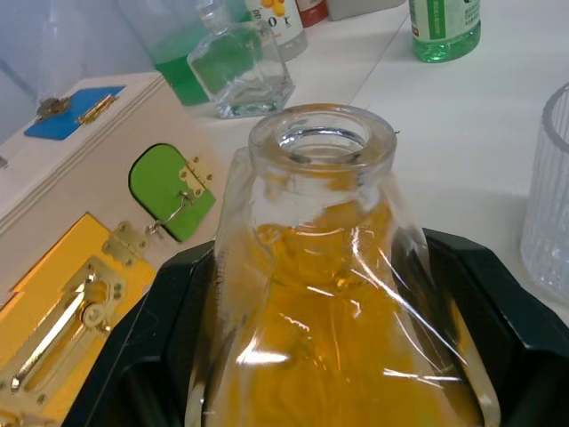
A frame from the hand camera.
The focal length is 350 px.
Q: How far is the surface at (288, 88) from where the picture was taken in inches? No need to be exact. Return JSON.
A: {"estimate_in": 15}
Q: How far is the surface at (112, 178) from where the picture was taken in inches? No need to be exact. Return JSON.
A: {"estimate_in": 8}
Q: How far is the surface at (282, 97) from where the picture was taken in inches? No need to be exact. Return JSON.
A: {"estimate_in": 15}
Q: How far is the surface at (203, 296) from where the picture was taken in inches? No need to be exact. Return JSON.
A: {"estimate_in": 3}
